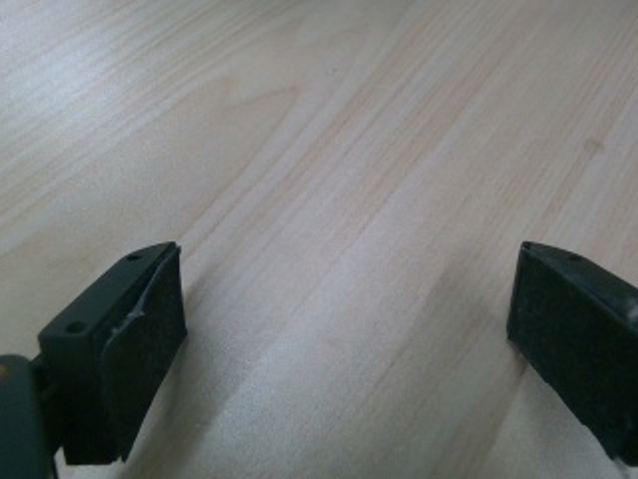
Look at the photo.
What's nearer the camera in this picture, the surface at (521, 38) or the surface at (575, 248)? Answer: surface at (575, 248)
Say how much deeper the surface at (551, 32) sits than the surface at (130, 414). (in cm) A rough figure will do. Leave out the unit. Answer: 10
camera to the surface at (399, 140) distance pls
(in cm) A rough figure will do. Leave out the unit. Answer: 13
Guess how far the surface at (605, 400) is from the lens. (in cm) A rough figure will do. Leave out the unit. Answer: 7
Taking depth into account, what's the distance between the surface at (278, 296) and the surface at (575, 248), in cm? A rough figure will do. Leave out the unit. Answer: 8
